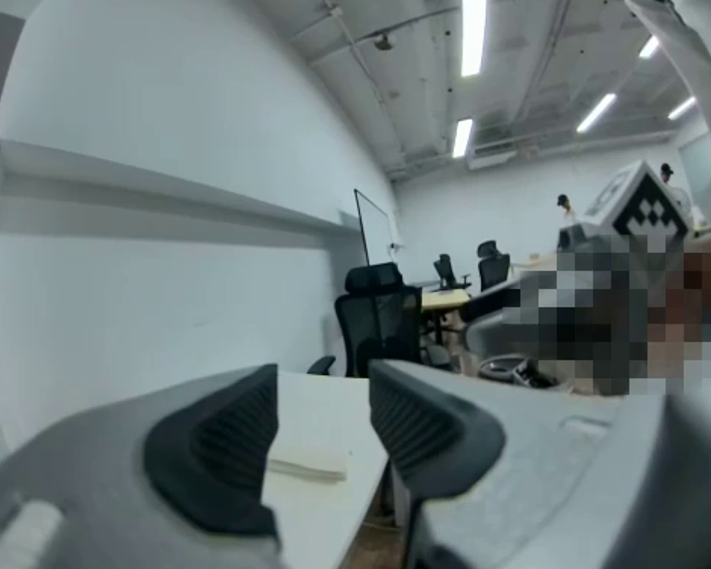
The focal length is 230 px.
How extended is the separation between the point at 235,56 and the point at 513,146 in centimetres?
466.1

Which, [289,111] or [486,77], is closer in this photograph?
[289,111]

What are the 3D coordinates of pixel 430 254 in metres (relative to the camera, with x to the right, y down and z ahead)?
(1.428, -0.538, 4.316)

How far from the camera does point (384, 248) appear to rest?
6.553 feet

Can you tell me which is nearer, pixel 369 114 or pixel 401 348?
pixel 401 348

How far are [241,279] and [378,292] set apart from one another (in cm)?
78.2

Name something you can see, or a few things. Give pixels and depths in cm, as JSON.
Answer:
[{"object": "case", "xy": [307, 466], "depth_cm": 37.4}]

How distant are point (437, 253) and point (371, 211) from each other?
287.7 centimetres

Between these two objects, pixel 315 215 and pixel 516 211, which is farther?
pixel 516 211

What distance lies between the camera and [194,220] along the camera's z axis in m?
0.641

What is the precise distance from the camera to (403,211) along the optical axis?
14.576 ft

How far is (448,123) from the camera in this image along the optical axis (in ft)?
9.733

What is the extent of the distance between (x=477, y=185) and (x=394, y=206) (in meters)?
1.759

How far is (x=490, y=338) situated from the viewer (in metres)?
0.154

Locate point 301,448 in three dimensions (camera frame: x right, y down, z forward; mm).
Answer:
(-108, 381, 466)

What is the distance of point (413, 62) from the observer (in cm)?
173.5

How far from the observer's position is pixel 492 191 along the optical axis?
13.094ft

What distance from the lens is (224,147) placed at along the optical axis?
1.966ft
